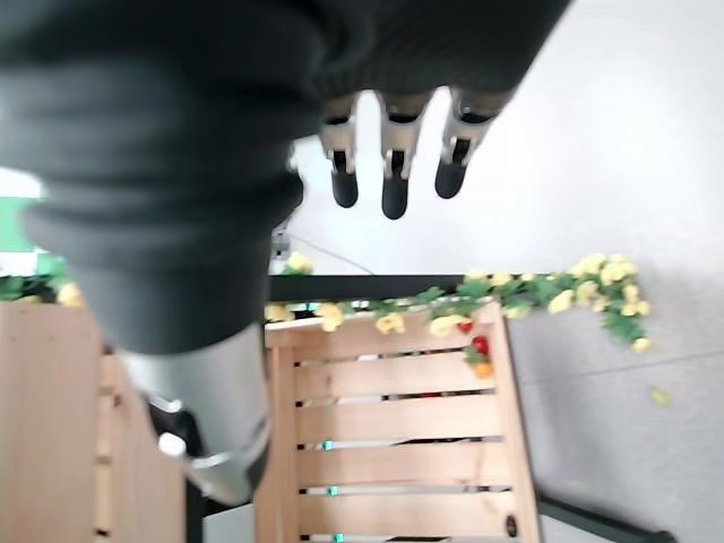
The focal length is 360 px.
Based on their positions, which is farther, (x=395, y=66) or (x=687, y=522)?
(x=687, y=522)

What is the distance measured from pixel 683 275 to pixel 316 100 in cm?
78.5

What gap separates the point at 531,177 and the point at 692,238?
39.0 cm

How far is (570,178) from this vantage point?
31.78 inches

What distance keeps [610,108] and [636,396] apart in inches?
22.48

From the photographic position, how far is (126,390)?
0.981 feet

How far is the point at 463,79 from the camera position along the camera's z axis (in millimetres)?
83

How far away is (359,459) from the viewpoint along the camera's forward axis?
59.7 centimetres

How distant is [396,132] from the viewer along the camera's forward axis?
0.14 meters

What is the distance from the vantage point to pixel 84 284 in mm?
64

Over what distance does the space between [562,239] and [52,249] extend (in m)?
0.94

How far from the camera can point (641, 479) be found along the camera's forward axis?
2.087 ft

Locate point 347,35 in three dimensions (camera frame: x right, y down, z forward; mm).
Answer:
(1, -45, 64)

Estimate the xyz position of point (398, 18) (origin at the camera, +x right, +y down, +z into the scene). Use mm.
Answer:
(10, -49, 65)

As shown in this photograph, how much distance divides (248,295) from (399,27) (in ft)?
0.19

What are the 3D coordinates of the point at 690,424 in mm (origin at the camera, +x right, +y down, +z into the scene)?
(562, 220, 575)

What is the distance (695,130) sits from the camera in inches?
23.26

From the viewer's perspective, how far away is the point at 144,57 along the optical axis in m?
0.04

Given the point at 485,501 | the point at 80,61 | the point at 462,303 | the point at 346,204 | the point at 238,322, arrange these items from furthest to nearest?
1. the point at 485,501
2. the point at 462,303
3. the point at 346,204
4. the point at 238,322
5. the point at 80,61

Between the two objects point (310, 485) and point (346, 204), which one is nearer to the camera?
point (346, 204)

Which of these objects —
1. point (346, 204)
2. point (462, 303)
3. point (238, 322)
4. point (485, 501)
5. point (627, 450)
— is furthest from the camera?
point (627, 450)

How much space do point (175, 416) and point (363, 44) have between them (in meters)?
0.09

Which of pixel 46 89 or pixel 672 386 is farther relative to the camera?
pixel 672 386
